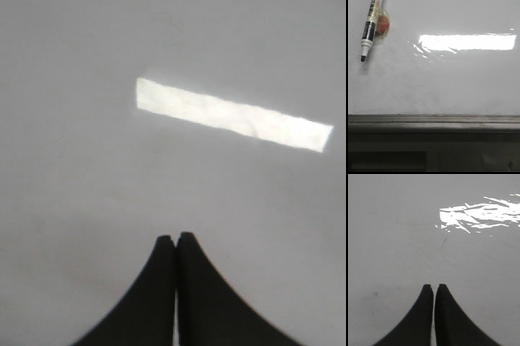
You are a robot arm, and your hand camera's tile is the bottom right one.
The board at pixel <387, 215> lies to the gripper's left.
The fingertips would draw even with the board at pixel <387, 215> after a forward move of 0.123 m.
